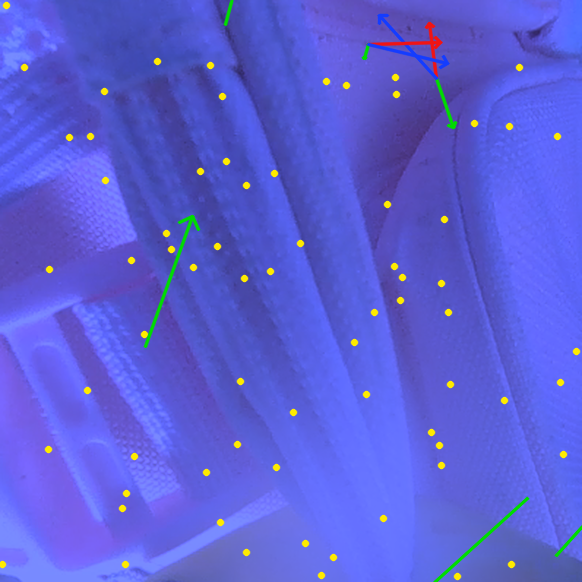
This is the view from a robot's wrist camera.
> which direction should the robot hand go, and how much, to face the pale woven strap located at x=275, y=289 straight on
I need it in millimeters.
left by 11, then up by 49
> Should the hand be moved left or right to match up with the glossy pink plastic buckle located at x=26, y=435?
left
